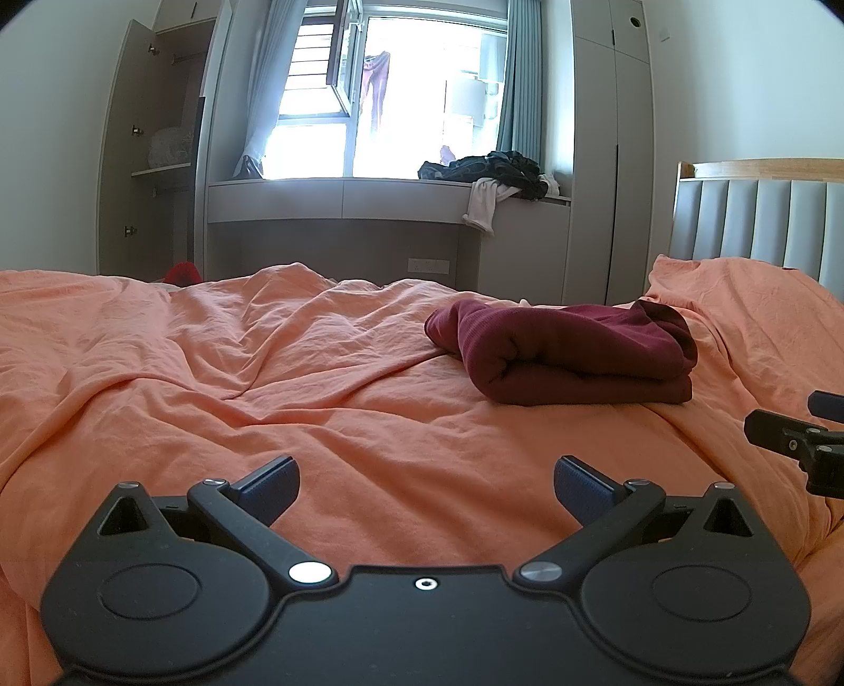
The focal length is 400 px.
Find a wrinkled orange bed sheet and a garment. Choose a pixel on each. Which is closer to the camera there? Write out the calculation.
Wrinkled orange bed sheet: at (264, 370), depth: about 43.3 cm
Garment: at (565, 351), depth: about 26.2 cm
Compare the depths: 26.2 < 43.3
Closer: garment
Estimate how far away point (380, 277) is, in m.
2.414
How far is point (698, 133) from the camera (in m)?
1.422
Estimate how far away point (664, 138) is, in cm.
169.6
